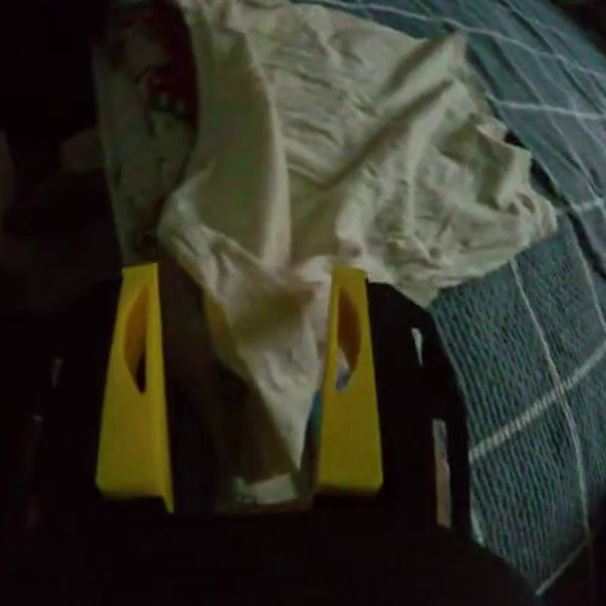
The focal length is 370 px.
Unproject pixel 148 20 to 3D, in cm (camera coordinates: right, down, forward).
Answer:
(-17.7, -33.4, 32.9)

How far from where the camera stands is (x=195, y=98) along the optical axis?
1.001ft

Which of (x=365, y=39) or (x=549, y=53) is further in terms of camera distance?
(x=549, y=53)

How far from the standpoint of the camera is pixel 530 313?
1.280 ft

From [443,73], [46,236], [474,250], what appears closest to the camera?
[474,250]

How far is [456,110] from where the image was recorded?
17.54 inches

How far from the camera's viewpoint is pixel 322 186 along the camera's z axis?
32.0 cm

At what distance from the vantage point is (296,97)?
1.126ft

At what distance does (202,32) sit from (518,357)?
47.9 cm

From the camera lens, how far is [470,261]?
36.4 cm

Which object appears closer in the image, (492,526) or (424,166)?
(492,526)

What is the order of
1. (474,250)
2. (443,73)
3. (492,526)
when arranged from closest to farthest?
(492,526), (474,250), (443,73)

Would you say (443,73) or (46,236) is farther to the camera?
(46,236)

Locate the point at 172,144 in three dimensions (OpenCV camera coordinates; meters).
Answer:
(-0.116, -0.142, 0.297)

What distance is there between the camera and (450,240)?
0.36 meters

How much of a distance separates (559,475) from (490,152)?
393mm

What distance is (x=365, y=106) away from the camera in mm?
380

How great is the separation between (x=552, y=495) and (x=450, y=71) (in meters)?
0.58

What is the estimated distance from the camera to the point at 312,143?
1.096ft

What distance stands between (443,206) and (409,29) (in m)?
0.36

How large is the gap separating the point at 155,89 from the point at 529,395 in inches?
19.62

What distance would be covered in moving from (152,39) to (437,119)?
363 mm

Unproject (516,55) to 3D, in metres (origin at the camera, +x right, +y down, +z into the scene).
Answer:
(0.485, -0.520, 0.621)
